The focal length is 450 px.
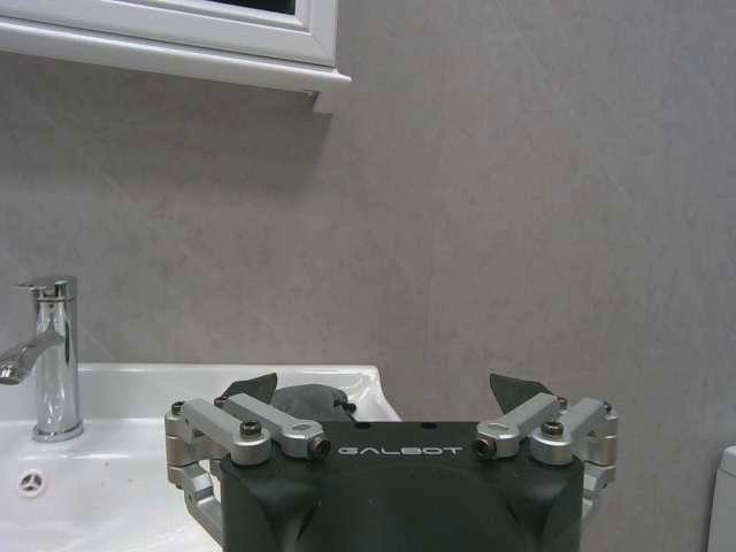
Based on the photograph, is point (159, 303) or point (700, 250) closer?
point (159, 303)

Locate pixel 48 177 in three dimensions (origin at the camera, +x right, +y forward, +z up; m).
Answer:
(-0.394, 0.561, 0.128)

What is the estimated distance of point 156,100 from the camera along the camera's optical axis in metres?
0.581

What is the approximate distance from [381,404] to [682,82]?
0.737 metres

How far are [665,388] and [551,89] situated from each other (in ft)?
1.833

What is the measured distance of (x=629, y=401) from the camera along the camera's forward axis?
781mm

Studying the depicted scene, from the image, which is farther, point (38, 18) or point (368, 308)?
point (368, 308)

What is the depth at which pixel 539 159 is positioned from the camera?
709 mm

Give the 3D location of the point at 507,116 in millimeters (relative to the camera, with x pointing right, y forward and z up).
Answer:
(225, 691, 251)

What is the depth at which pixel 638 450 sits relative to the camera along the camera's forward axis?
31.22 inches

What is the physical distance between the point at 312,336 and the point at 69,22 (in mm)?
458

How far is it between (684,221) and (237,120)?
0.760m

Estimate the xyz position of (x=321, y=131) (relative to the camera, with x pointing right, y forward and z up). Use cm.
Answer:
(-5.7, 63.2, 20.7)

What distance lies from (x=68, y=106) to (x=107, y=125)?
49 mm

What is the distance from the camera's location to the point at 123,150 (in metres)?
0.577

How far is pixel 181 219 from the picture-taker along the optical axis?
60.0 cm

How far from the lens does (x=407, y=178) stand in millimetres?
665

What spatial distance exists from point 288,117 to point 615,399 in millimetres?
715

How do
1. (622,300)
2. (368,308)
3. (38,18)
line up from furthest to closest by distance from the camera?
1. (622,300)
2. (368,308)
3. (38,18)

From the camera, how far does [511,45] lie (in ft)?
2.241

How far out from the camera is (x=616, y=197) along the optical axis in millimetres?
745

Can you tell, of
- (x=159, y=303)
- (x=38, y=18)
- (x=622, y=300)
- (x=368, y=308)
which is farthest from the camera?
(x=622, y=300)

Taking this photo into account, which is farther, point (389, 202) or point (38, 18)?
point (389, 202)
